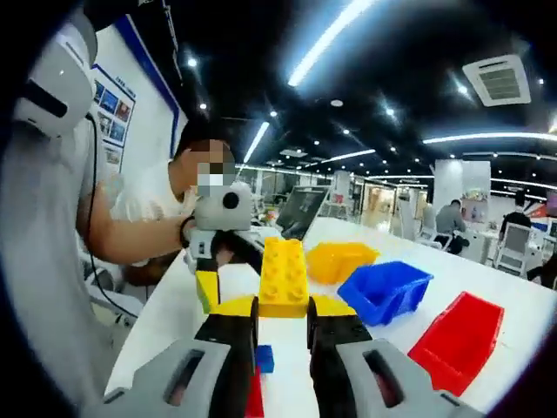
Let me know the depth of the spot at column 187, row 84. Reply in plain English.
Relative to the camera, the spot at column 187, row 84 sits at a depth of 2.33 metres.

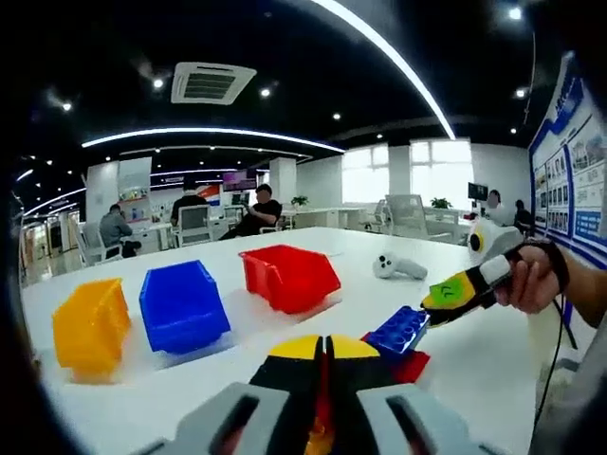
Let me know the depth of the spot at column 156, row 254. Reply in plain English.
Relative to the camera, the spot at column 156, row 254 sits at a depth of 0.70 metres.

